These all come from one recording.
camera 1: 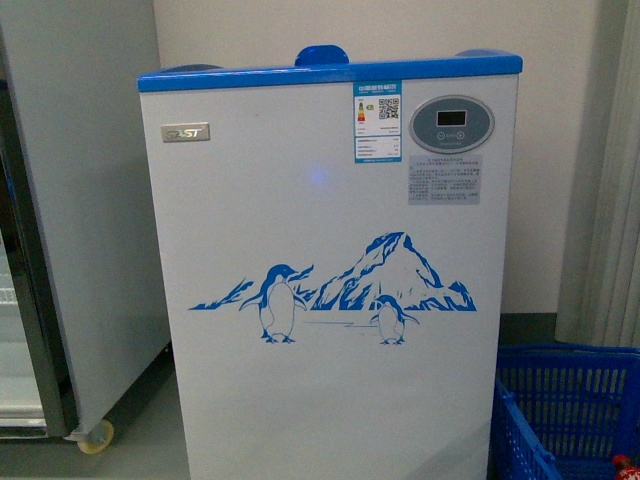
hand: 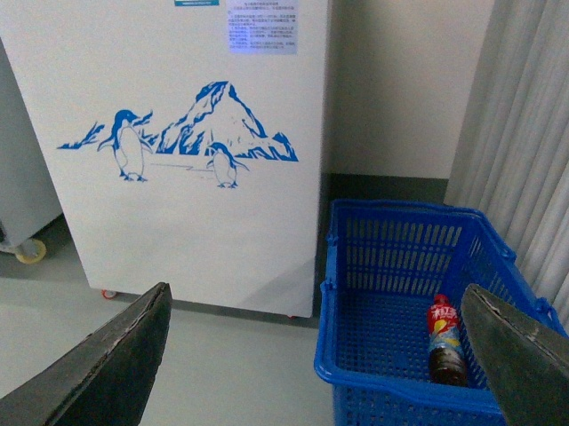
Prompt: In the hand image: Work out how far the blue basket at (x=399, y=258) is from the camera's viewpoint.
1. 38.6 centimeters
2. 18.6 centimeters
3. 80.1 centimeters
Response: 3

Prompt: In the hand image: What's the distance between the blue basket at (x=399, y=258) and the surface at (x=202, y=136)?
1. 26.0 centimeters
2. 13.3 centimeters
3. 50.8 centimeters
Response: 3

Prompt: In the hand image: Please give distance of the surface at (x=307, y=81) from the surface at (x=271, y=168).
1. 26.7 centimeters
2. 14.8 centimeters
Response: 2

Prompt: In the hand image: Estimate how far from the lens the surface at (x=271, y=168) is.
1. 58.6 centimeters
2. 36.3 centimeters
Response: 1

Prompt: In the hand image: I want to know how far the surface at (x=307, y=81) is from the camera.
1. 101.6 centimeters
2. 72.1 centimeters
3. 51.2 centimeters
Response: 3

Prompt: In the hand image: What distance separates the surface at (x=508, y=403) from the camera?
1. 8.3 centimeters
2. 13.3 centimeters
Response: 1

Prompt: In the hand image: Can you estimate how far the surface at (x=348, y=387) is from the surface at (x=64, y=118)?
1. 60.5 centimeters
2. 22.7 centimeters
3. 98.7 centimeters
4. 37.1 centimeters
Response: 1

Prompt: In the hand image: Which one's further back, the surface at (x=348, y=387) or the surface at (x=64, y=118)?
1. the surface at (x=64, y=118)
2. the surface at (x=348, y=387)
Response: 1

